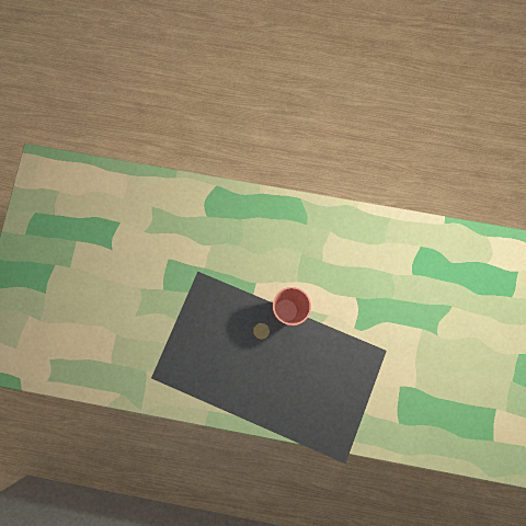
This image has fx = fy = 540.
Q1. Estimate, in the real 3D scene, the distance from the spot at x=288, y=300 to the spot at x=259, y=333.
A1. Approximately 0.097 m.

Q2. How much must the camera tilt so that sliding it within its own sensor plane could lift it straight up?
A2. Approximately 78 degrees.

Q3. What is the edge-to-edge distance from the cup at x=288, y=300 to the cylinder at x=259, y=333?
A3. Approximately 0.023 m.

